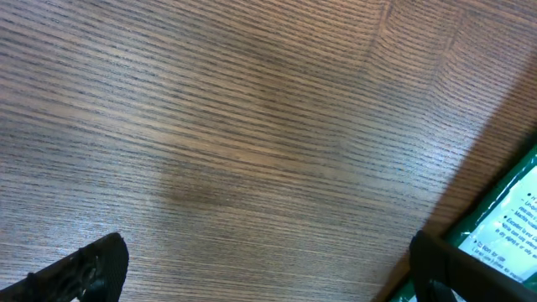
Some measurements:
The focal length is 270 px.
- Which side of the fingers is the long green packet at [495, 234] on, and how far over in cm? Answer in JSON. Positive means right.
- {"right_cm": 12.1}
- Ignoring left-right and up-down, how far ahead of the fingers along the tool axis is the long green packet at [495, 234] in cm? Answer in JSON.
- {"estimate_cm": 3.9}
